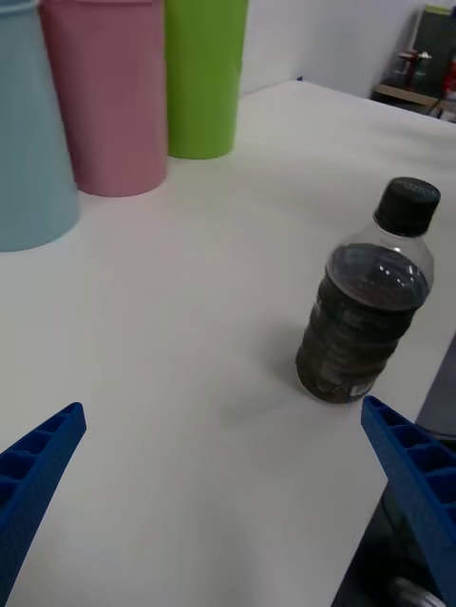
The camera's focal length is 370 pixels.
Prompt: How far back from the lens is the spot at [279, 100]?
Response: 87 cm

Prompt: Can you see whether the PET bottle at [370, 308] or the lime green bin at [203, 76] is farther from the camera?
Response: the lime green bin

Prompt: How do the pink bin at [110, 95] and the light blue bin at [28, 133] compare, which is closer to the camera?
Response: the light blue bin

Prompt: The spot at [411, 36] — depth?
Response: 152 cm

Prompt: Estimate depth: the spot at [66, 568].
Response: 23 cm

